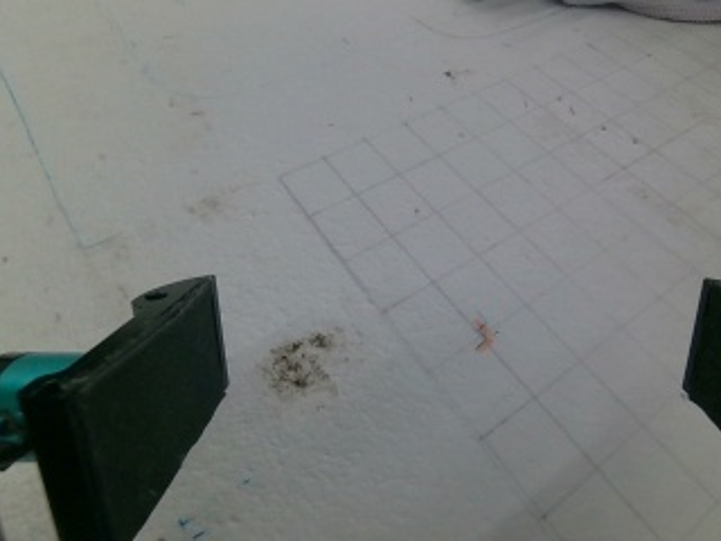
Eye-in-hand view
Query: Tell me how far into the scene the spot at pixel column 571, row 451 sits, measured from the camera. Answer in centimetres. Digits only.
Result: 12.6
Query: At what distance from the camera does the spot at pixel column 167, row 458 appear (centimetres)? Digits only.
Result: 7.6
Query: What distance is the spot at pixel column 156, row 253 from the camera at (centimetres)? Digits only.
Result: 17.1
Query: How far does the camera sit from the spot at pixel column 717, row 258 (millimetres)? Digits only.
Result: 162
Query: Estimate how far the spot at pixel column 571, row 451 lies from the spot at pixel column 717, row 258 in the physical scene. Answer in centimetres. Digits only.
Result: 9.5
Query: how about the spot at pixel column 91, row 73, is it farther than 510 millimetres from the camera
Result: no
